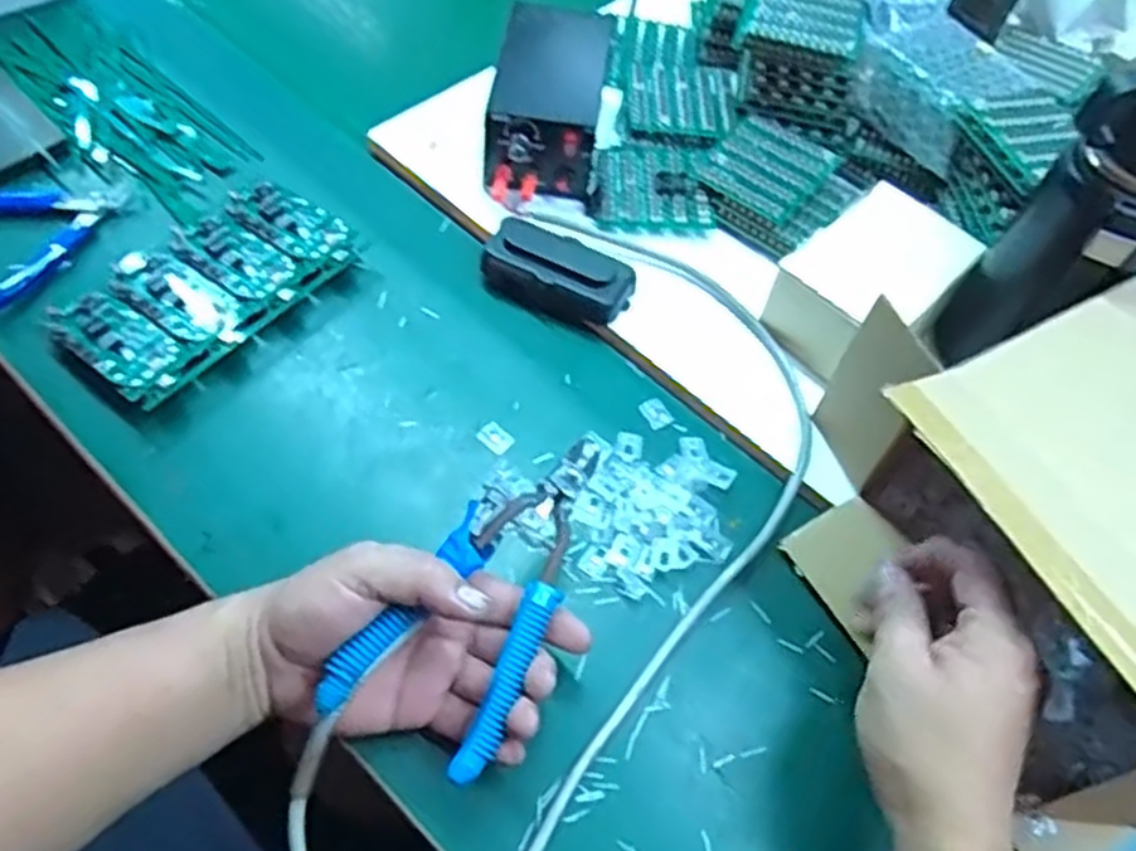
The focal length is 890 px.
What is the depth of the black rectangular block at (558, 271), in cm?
62.9
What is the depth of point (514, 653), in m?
0.455
